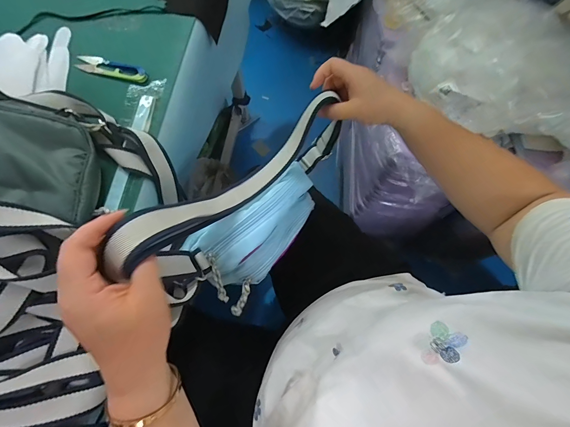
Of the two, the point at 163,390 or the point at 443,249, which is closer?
the point at 163,390

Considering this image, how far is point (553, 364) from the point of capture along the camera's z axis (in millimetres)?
185

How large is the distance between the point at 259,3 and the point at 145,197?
4.365 ft

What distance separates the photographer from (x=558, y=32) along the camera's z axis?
620 millimetres

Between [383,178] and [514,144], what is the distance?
0.304 m

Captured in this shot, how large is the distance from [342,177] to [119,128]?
2.702 ft

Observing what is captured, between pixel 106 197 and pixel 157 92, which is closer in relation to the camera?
pixel 106 197

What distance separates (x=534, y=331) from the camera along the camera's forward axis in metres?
0.203

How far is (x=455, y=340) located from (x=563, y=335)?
0.212 ft

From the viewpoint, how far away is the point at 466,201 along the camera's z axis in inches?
15.39

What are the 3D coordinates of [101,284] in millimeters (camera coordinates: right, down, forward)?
(-131, 51, 212)

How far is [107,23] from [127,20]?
0.033 metres

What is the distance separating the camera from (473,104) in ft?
2.138

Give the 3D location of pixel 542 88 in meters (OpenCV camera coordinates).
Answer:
(0.546, -0.265, 0.627)

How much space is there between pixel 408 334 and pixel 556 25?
772 millimetres

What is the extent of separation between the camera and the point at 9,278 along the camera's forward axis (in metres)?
0.301

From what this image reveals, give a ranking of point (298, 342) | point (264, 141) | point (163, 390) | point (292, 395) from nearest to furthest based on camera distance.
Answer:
1. point (163, 390)
2. point (292, 395)
3. point (298, 342)
4. point (264, 141)

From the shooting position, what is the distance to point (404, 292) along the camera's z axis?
0.442 meters

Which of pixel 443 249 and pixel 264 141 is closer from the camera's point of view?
pixel 443 249

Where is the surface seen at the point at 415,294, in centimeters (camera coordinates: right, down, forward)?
(19.7, 12.2, 44.9)

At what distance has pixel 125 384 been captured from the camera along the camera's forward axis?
0.219m

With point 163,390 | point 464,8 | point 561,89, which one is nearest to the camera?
point 163,390

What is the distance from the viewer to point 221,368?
0.565 m
